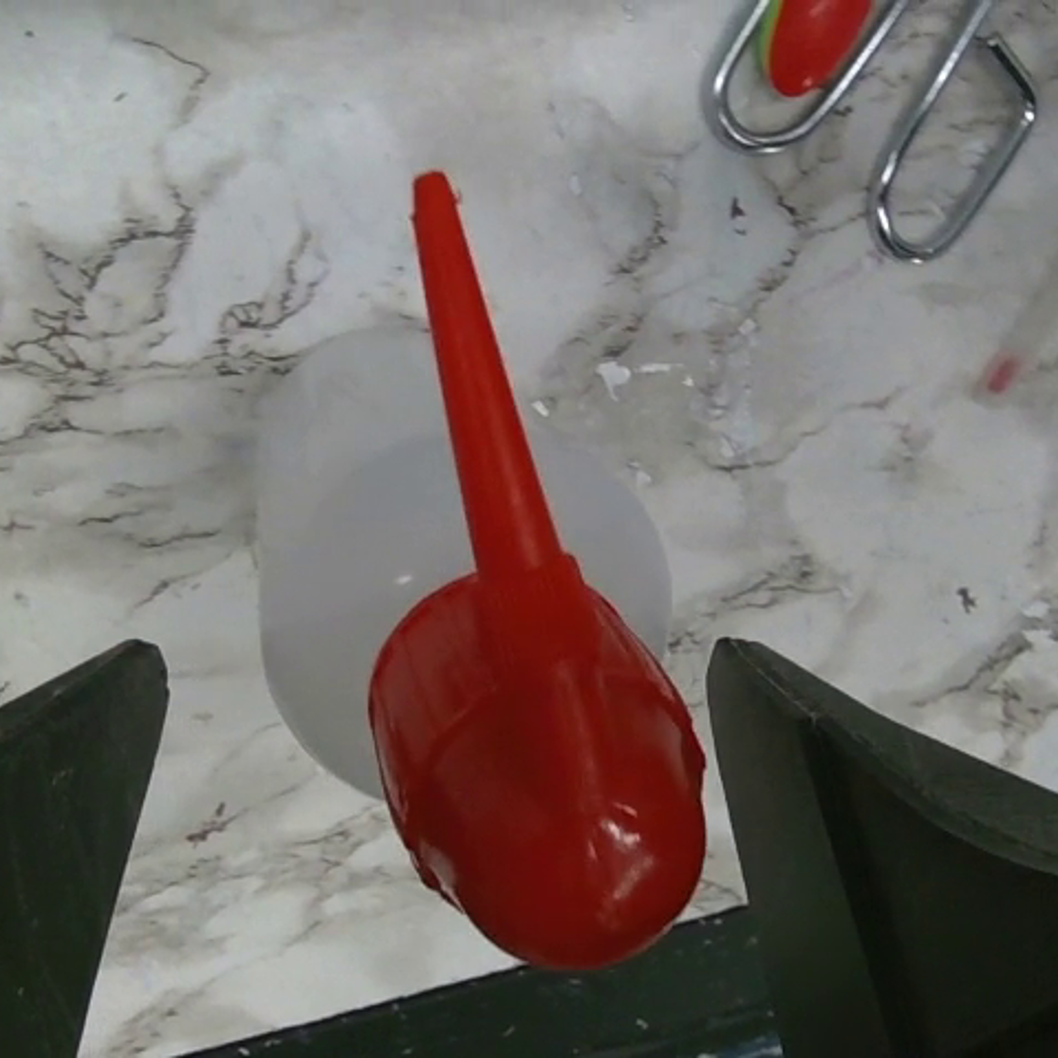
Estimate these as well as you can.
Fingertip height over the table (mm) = 83
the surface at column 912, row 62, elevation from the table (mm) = 0
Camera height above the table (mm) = 212
